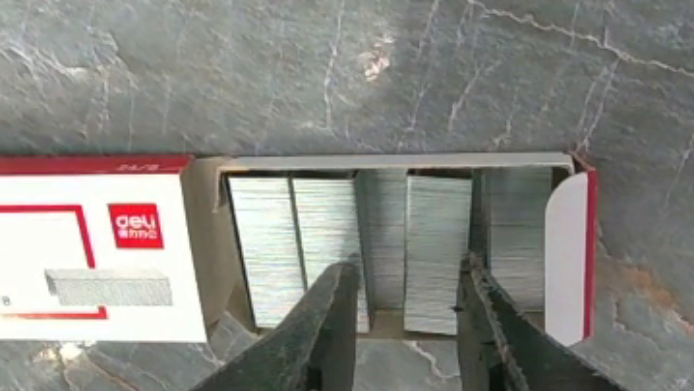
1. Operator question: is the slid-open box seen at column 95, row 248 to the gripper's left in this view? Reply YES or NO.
YES
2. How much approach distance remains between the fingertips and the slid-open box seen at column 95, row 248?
0.007 m or so.
